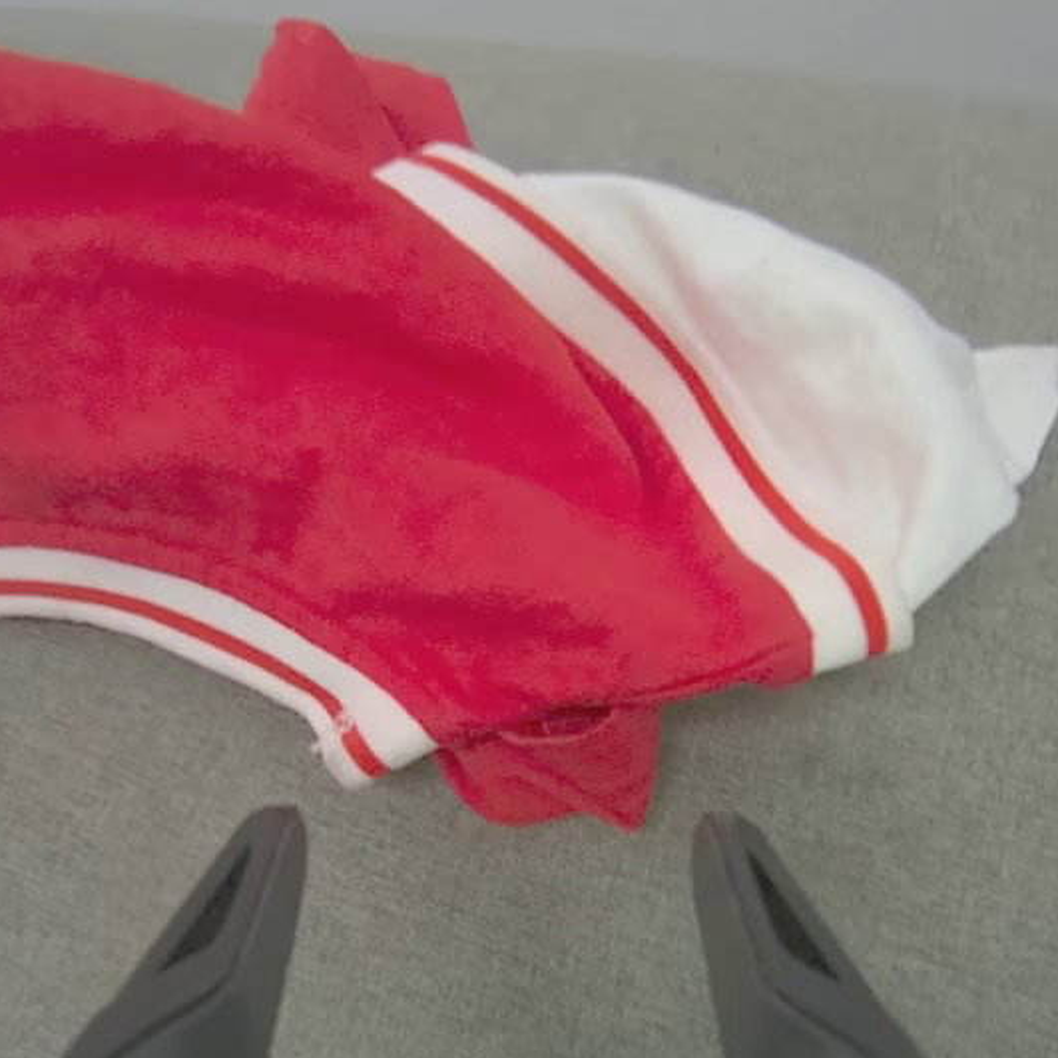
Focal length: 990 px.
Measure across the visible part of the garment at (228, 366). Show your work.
Physical span ≈ 13.4 cm
Opposite edges: (157, 641), (316, 28)
Span in pixels = √((316 - 157)² + (641 - 28)²) = 633 px
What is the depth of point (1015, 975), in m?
0.17
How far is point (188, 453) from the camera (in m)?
0.18
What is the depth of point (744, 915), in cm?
9.2
